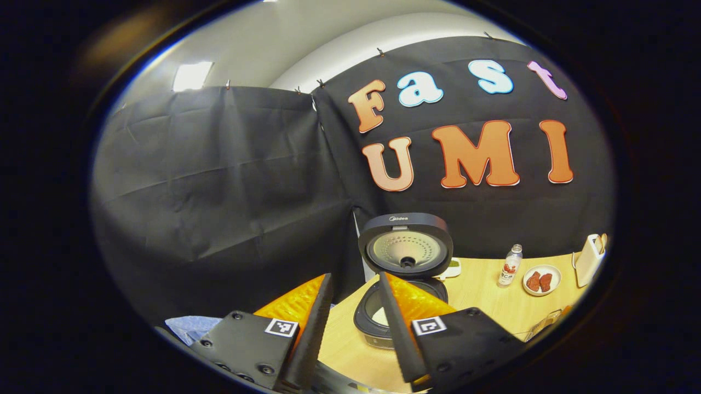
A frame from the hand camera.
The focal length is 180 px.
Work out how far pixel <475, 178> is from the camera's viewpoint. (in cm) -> about 60.1cm
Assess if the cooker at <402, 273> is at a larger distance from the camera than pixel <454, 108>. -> no
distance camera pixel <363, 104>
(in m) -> about 0.905m
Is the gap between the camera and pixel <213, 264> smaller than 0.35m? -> no
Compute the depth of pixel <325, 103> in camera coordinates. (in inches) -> about 44.3in
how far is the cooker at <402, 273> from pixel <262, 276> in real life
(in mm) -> about 673mm
